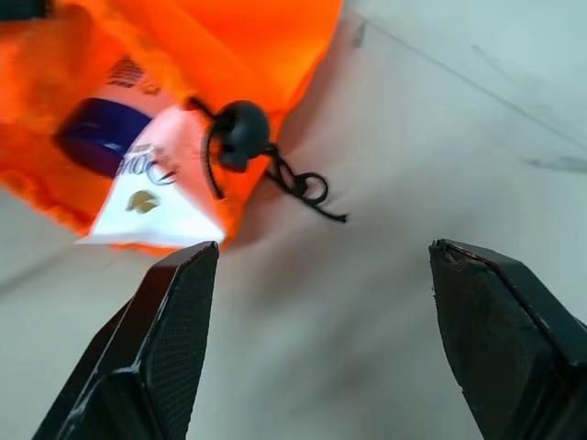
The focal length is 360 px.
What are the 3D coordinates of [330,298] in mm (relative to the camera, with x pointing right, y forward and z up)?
(15, 125, -27)

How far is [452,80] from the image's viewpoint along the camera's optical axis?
7.40 inches

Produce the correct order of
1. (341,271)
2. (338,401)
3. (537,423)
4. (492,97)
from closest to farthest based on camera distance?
1. (537,423)
2. (338,401)
3. (341,271)
4. (492,97)

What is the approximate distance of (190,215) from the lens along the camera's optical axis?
0.375ft

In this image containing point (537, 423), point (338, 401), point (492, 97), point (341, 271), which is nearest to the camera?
point (537, 423)

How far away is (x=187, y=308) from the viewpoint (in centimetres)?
7.5

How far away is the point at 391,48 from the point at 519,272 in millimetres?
172

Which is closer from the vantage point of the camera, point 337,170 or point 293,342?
point 293,342

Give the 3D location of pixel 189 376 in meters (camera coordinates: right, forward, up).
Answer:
(-0.020, 0.072, -0.031)

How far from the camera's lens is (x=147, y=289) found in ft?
0.229

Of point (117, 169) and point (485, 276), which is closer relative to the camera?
point (485, 276)

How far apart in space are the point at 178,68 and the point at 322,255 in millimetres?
80

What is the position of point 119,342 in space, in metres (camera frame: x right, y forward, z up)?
(-0.028, 0.060, -0.020)

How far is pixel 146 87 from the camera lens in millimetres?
129

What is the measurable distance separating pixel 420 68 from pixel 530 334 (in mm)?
170

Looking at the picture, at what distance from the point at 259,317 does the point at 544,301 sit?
81mm

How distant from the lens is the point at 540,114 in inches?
6.82

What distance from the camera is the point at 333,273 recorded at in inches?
5.15

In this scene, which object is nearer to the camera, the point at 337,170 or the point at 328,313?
the point at 328,313

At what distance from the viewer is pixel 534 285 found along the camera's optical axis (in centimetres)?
6.8

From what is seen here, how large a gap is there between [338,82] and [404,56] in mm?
44

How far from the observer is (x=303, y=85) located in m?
0.158

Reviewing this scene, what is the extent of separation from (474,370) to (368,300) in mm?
51
